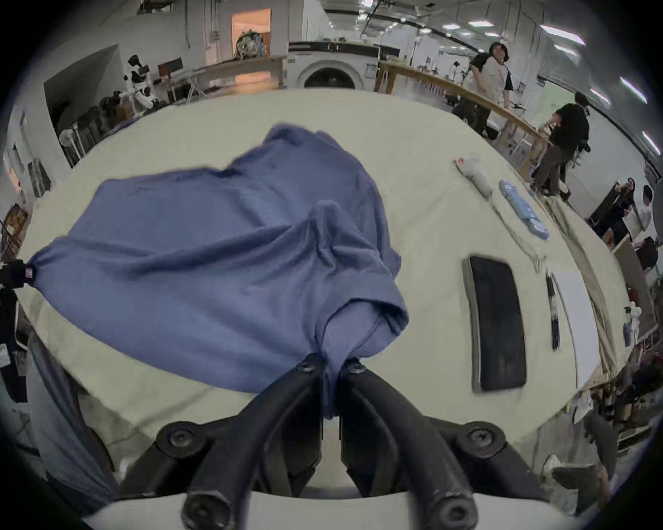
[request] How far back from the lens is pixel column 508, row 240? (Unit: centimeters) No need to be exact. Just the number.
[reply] 25
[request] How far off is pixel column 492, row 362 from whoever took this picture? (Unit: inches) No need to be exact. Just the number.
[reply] 6
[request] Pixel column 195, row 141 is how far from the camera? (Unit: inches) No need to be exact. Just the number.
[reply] 14
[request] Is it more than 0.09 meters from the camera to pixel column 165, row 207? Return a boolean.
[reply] True
